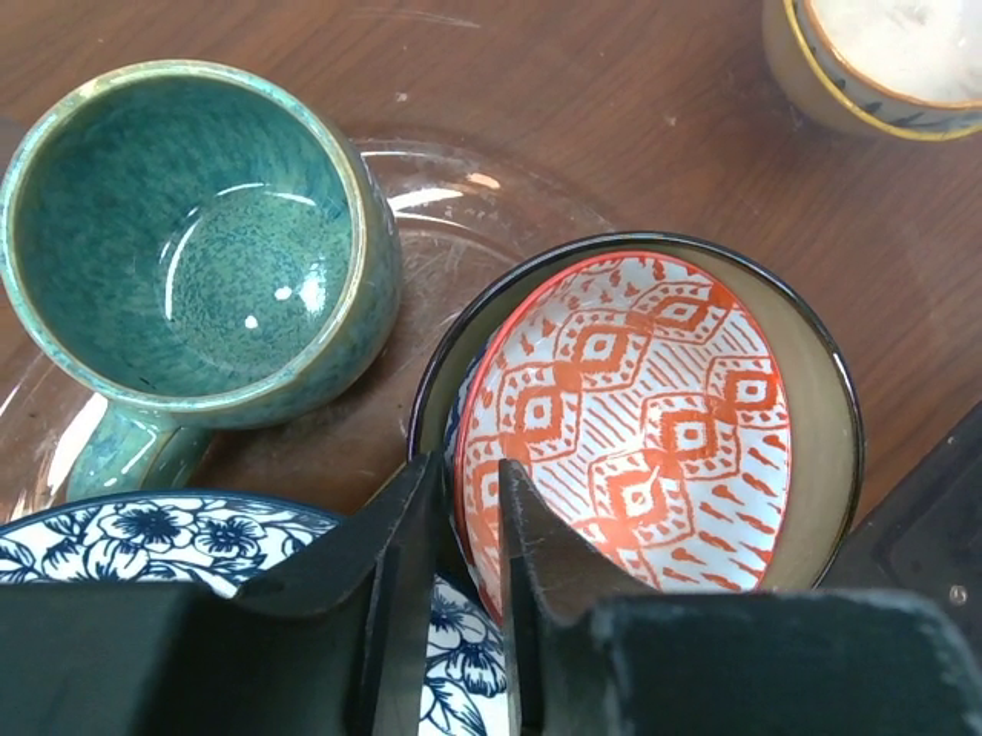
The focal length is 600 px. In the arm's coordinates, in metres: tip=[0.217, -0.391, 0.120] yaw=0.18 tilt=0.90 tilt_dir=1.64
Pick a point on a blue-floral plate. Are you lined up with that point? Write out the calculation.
Blue-floral plate: pixel (212, 537)
Spot straight below the gripper: (467, 471)
Gap right in the picture: about -0.067 m
Gap up in the picture: about -0.019 m
Picture right, in the arm's axes = (cos(yaw), sin(yaw)) = (cos(0.18), sin(0.18)) = (0.984, 0.179)
Picture up, in the arm's axes = (-sin(yaw), cos(yaw)) = (-0.179, 0.984)
Move = gap right * picture right + gap up * picture up = -0.067 * (0.984, 0.179) + (-0.019) * (-0.179, 0.984) = (-0.063, -0.031) m
Goal = tip + move = (0.217, -0.391) + (-0.063, -0.031) = (0.154, -0.422) m
Length of the move = sqrt((-0.063)^2 + (-0.031)^2) = 0.070 m
Lined up (within 0.02 m)? 0.070 >= 0.02, so no
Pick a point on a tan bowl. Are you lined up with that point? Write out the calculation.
Tan bowl: pixel (795, 69)
Spot straight below the gripper: (467, 471)
Gap right in the picture: about 0.134 m
Gap up in the picture: about 0.147 m
Picture right, in the arm's axes = (cos(yaw), sin(yaw)) = (cos(0.18), sin(0.18)) = (0.984, 0.179)
Picture up, in the arm's axes = (-sin(yaw), cos(yaw)) = (-0.179, 0.984)
Move = gap right * picture right + gap up * picture up = 0.134 * (0.984, 0.179) + 0.147 * (-0.179, 0.984) = (0.106, 0.169) m
Goal = tip + move = (0.217, -0.391) + (0.106, 0.169) = (0.323, -0.222) m
Length of the move = sqrt(0.106^2 + 0.169^2) = 0.199 m
Lined up (within 0.02 m)? 0.199 >= 0.02, so no
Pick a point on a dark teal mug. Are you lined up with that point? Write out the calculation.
Dark teal mug: pixel (203, 256)
Spot straight below the gripper: (467, 471)
Gap right in the picture: about -0.092 m
Gap up in the picture: about 0.072 m
Picture right, in the arm's axes = (cos(yaw), sin(yaw)) = (cos(0.18), sin(0.18)) = (0.984, 0.179)
Picture up, in the arm's axes = (-sin(yaw), cos(yaw)) = (-0.179, 0.984)
Move = gap right * picture right + gap up * picture up = -0.092 * (0.984, 0.179) + 0.072 * (-0.179, 0.984) = (-0.103, 0.054) m
Goal = tip + move = (0.217, -0.391) + (-0.103, 0.054) = (0.114, -0.337) m
Length of the move = sqrt((-0.103)^2 + 0.054^2) = 0.116 m
Lined up (within 0.02 m)? 0.116 >= 0.02, so no
